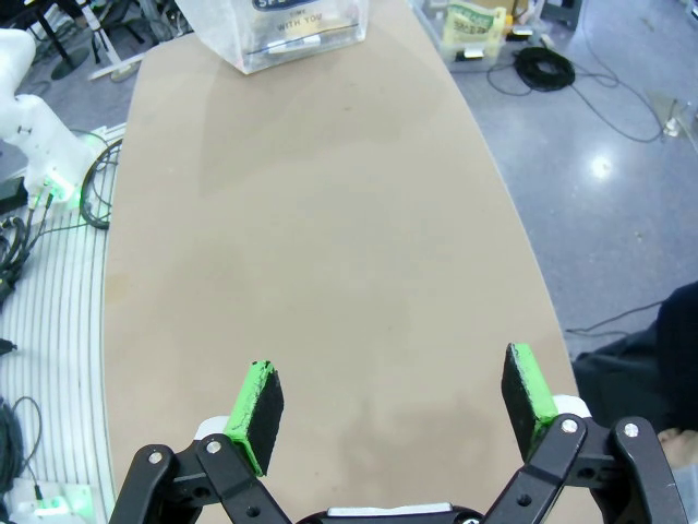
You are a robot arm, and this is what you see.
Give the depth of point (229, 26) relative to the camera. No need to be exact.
56 centimetres
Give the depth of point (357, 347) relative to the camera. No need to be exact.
45 centimetres
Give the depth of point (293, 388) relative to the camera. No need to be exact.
44 centimetres
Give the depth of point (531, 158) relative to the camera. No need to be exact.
163 centimetres
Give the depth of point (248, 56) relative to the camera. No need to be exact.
61 centimetres
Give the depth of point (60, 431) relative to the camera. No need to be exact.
56 centimetres
